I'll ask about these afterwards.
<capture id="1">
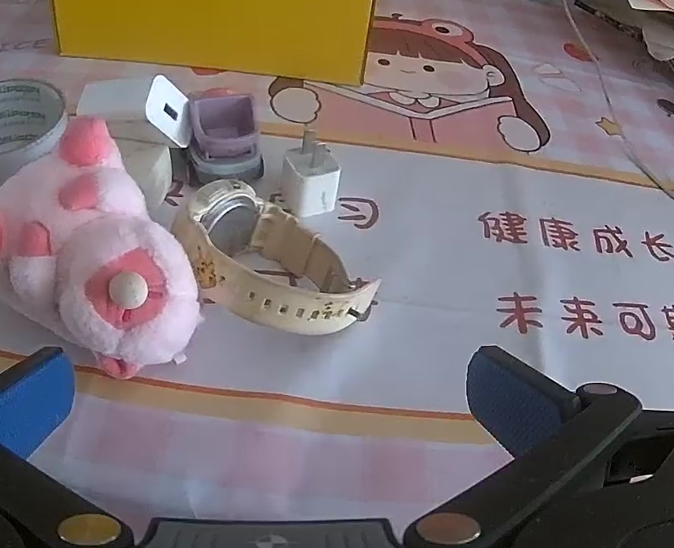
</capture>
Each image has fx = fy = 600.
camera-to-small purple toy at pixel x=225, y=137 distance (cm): 32.5
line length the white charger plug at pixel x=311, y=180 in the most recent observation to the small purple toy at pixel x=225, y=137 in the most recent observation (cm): 5.5
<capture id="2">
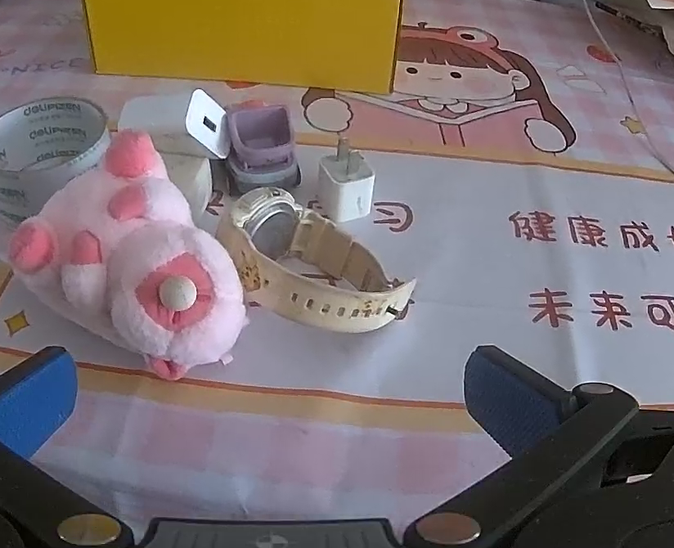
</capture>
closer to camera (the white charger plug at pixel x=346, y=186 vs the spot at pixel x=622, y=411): spot at pixel x=622, y=411
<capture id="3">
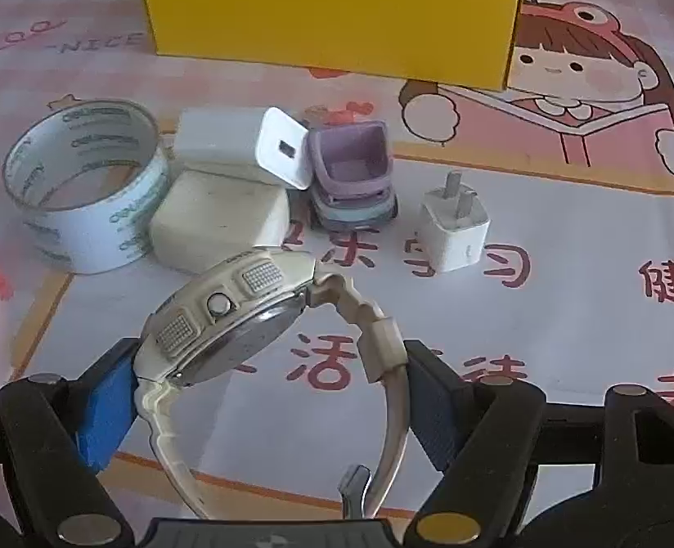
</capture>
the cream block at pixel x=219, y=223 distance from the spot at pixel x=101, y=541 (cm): 21.4
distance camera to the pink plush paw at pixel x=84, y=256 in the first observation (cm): 21.3
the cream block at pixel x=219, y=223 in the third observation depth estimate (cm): 26.1
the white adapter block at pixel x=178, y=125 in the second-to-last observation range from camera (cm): 30.2
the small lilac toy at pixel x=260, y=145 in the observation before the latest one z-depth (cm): 34.4
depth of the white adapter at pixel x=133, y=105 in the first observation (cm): 28.4
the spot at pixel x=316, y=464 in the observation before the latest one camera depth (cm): 24.1
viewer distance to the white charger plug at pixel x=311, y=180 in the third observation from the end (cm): 31.4
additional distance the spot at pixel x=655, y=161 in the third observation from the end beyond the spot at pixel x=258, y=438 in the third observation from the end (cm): 18.5
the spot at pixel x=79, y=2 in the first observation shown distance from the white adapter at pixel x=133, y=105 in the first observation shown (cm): 17.3
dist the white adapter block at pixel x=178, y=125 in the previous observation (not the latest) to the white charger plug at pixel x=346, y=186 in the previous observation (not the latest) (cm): 9.5
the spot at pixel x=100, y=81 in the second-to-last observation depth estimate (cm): 43.8
